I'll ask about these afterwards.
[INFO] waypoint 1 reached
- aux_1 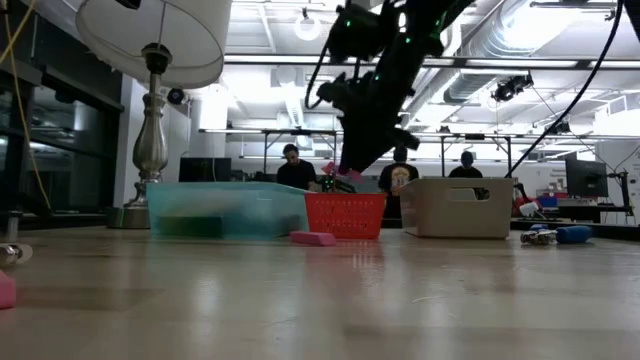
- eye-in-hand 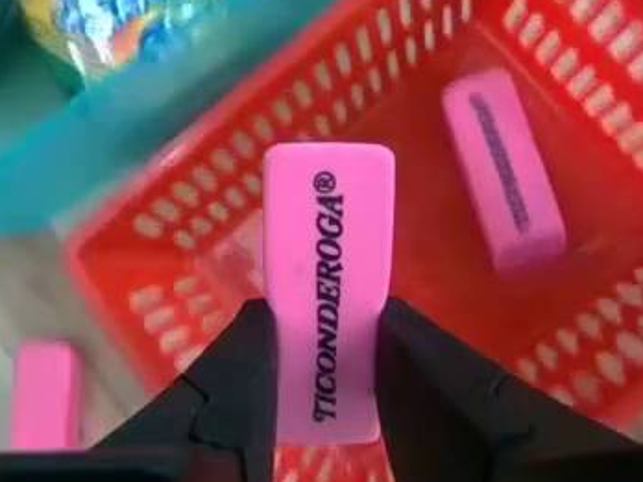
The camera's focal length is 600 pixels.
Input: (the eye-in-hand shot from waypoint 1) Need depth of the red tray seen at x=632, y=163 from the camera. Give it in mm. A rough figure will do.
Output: 178 mm
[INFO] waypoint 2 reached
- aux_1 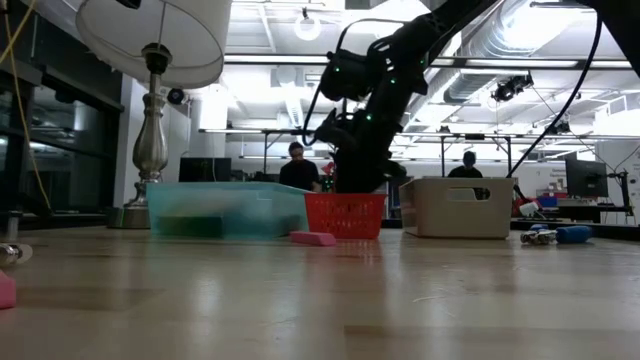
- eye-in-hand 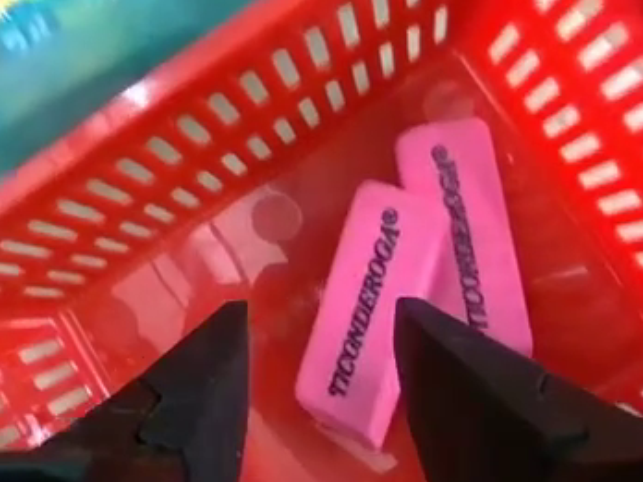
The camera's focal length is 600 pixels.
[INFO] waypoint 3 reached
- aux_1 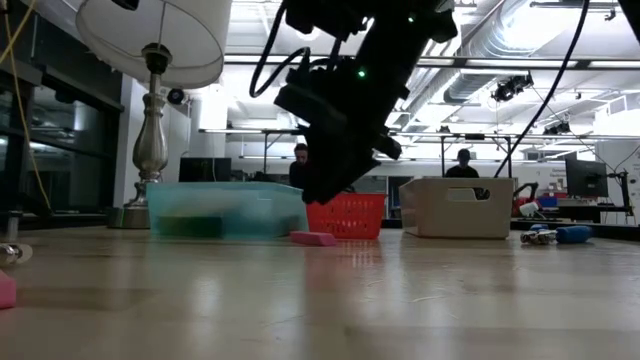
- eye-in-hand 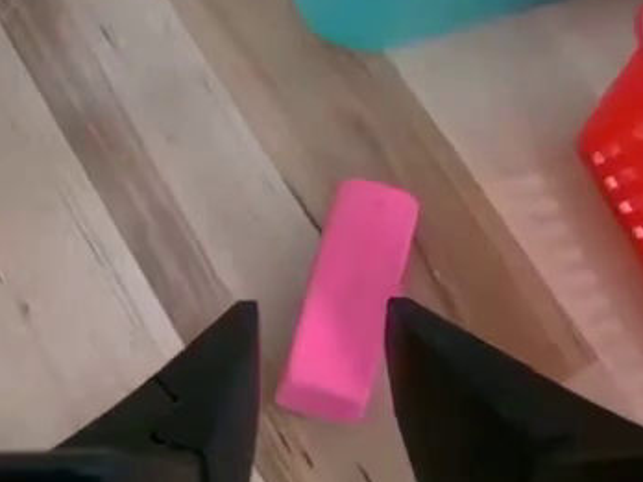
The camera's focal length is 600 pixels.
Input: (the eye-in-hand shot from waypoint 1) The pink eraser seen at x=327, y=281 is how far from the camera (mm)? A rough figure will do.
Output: 96 mm
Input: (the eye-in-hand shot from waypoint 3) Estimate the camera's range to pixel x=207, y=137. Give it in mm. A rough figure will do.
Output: 161 mm
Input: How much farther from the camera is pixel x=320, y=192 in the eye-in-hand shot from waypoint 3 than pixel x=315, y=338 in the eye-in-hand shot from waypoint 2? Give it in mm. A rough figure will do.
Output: 28 mm
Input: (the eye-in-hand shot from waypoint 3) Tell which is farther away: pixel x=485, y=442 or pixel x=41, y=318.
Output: Pixel x=41, y=318
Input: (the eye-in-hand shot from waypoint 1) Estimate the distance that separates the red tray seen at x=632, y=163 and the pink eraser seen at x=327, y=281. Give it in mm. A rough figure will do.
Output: 124 mm
